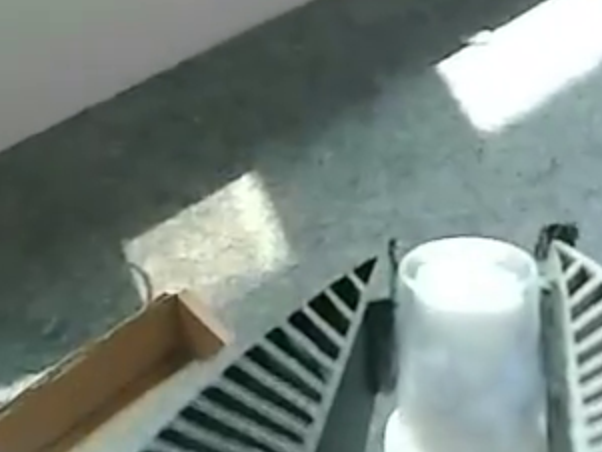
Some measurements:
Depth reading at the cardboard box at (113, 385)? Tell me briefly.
Maybe 43.2 cm.
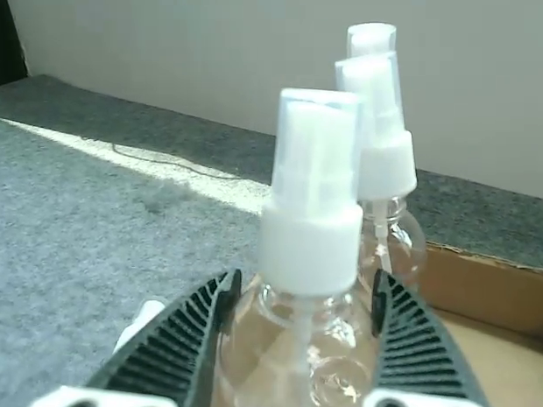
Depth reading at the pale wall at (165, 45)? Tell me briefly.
Maybe 45.4 cm.
